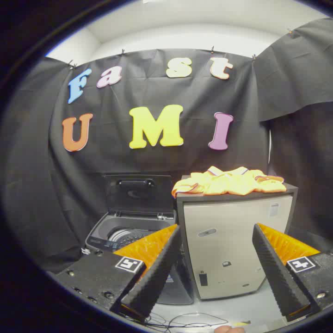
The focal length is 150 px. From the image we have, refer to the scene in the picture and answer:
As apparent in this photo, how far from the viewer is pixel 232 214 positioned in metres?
0.396

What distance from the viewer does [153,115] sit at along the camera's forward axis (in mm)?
968

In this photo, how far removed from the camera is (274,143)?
0.807m

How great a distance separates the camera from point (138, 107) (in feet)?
3.176

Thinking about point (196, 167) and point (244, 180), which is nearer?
point (244, 180)

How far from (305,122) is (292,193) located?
1.737ft

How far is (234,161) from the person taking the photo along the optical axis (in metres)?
0.949

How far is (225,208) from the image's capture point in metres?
0.396

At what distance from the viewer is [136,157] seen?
3.349ft

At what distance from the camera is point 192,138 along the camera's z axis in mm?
967

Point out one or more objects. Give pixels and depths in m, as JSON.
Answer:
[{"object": "dark top-loading washing machine", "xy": [128, 233], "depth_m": 0.689}, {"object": "pale cabinet", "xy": [233, 244], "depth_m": 0.418}]

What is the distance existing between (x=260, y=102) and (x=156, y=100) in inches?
30.60

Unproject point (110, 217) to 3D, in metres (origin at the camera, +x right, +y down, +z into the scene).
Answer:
(-0.323, 0.294, 0.718)

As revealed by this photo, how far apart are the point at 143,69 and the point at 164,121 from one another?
55.3 centimetres

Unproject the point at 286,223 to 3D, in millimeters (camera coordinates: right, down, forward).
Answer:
(414, 251, 372)

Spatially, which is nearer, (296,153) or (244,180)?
(244,180)

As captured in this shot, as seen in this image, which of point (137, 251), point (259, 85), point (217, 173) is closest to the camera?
point (137, 251)

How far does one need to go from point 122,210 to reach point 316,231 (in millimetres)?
1069
